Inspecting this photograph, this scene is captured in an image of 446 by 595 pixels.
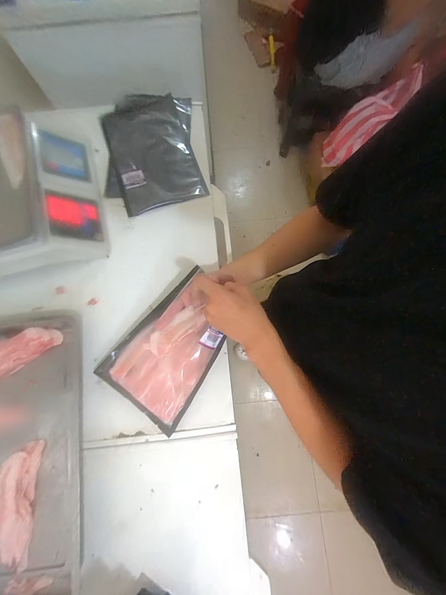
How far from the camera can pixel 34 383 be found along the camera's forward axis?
0.487m

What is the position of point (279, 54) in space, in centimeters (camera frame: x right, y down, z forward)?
(47.7, -206.8, 202.7)

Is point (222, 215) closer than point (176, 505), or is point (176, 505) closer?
point (176, 505)

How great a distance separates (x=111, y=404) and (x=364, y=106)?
5.220 feet

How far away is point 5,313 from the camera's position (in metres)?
0.512

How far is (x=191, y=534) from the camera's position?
44.0 centimetres

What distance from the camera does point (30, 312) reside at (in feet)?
1.701

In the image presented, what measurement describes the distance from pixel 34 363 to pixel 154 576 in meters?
0.456

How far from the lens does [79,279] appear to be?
53.0cm

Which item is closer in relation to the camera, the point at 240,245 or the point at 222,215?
the point at 222,215

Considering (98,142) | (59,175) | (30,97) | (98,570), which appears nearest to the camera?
(98,570)

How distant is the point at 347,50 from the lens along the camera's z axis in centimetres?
107.0

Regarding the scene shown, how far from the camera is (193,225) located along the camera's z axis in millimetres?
580

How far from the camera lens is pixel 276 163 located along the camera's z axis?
1772mm

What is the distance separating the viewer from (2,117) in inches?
19.24

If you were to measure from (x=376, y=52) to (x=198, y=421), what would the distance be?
1648mm

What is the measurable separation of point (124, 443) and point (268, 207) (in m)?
1.556

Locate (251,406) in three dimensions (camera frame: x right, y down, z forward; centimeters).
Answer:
(17.4, 66.4, 145.1)

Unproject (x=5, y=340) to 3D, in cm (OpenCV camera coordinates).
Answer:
(-44.6, 8.7, 48.8)

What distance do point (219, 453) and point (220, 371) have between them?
15.5 cm

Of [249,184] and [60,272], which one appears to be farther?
[249,184]

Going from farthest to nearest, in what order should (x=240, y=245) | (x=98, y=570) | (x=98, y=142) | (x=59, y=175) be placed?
(x=240, y=245) > (x=98, y=142) > (x=59, y=175) > (x=98, y=570)

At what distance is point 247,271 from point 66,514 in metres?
0.567
